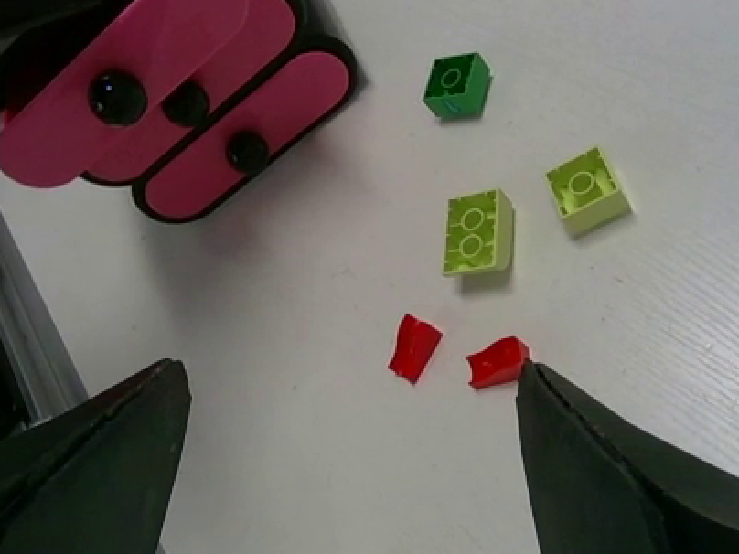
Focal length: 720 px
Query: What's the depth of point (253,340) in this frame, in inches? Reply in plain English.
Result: It's 18.9 in away.
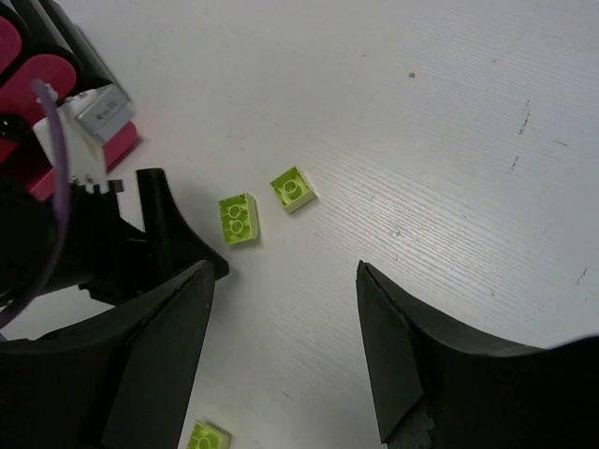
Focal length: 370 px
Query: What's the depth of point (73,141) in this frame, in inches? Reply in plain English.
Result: It's 9.2 in away.
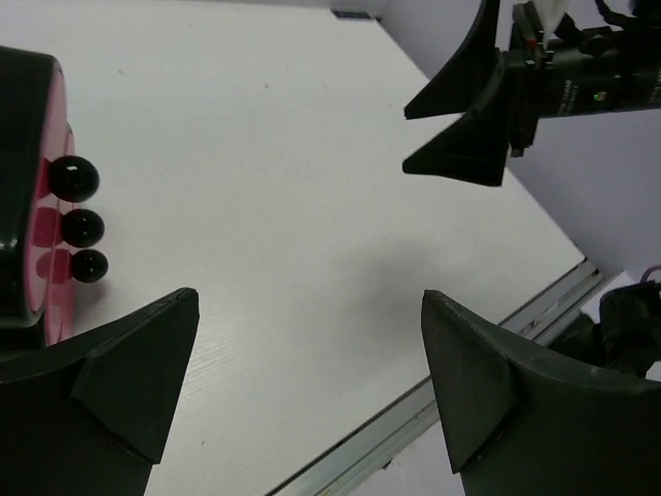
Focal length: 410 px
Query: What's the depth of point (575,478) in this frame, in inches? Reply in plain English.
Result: It's 2.5 in away.
